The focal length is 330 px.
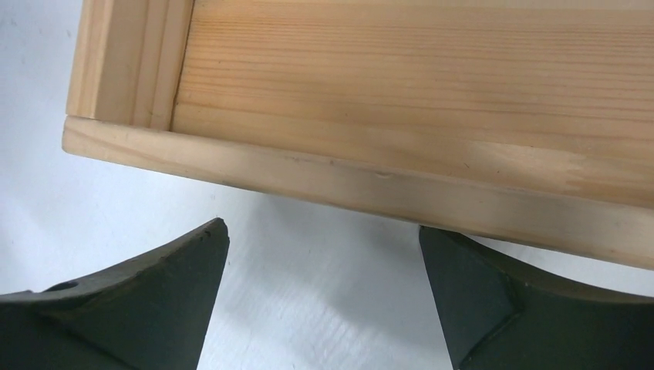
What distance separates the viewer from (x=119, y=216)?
7.62 inches

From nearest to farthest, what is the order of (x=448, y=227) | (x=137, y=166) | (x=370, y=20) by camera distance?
(x=448, y=227), (x=137, y=166), (x=370, y=20)

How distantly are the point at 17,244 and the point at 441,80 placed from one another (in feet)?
0.905

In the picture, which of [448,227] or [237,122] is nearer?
[448,227]

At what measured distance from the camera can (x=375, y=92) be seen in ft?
0.512

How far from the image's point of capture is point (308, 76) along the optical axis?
0.164 metres

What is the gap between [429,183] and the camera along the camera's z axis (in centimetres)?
9.9

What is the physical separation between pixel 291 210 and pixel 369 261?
0.046 metres

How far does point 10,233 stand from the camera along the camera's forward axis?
0.216 m

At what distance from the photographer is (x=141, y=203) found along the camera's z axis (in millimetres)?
190

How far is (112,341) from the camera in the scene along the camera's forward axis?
7.0cm

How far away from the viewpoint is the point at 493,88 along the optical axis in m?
0.144

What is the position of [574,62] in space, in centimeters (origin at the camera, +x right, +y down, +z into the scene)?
(10.2, -5.2, 13.6)

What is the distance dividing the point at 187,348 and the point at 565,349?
10.3 centimetres

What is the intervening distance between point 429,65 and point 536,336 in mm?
119

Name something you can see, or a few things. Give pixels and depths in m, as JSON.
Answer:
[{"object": "rack", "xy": [347, 181], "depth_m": 0.106}]

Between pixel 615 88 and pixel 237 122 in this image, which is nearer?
pixel 615 88

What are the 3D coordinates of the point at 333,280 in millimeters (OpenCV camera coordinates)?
(2, 45, 161)
